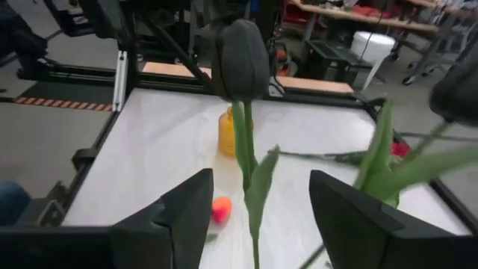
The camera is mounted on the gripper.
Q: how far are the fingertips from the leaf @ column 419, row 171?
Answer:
100mm.
